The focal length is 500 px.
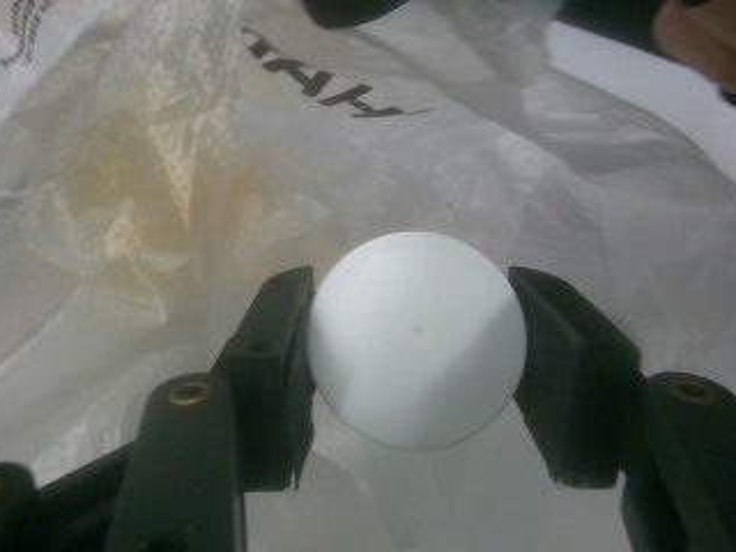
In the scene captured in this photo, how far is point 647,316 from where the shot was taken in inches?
9.35

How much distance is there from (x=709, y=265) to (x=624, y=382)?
0.803 feet

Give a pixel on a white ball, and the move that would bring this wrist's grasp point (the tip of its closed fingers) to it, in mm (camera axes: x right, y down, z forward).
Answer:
(417, 336), offset (-1, 2, -37)

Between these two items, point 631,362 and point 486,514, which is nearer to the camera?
point 631,362

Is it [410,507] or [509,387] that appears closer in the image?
[509,387]

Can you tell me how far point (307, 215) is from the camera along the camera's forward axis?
23.1cm

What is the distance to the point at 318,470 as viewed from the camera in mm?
178

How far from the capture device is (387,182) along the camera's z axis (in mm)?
252

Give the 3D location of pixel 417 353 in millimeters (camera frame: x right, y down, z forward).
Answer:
(8, 12, 76)

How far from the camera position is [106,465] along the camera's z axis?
0.064 metres

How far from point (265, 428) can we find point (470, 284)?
38 millimetres

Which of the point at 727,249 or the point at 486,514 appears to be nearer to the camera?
the point at 486,514

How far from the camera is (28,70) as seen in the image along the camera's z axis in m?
0.248

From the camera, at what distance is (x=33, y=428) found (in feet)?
0.468

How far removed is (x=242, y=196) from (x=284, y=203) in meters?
0.019

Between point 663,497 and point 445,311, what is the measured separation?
37mm

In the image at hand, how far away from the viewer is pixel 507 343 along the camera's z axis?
76 millimetres

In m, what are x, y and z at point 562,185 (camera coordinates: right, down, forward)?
(0.108, -0.051, 0.278)
